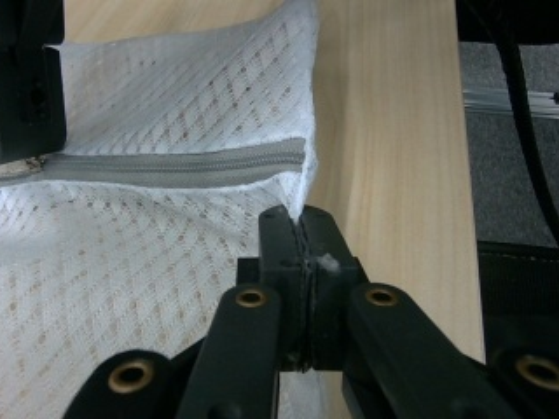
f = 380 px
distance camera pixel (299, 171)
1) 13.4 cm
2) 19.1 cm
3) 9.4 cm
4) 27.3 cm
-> 1
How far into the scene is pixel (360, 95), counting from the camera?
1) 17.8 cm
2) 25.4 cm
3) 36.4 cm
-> 1
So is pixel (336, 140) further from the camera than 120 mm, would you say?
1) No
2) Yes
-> 2
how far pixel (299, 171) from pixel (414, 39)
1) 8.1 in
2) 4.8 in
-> 2
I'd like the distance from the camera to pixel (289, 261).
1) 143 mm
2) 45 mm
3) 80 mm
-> 3
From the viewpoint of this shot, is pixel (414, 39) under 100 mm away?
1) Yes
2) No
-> 2
